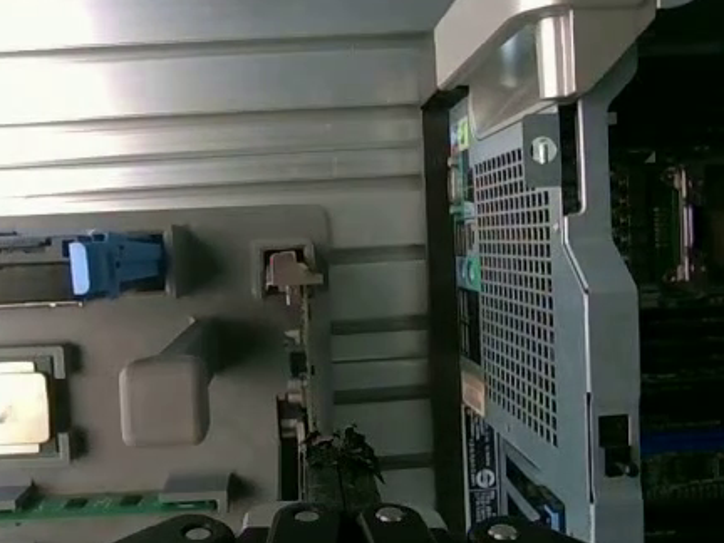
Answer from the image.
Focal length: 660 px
Between the holder at column 225, row 359 and the gpu at column 295, row 359, how far is it? (Unit: millimeters) Return JSON.
Answer: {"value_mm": 81}
Camera-to-spot at pixel column 574, row 418 range? (Unit: millimeters) Return JSON.
Answer: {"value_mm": 225}
What's the distance between the spot at pixel column 694, row 203 and the spot at pixel column 108, row 37? (Unit: millimeters) Return JSON.
Answer: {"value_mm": 333}
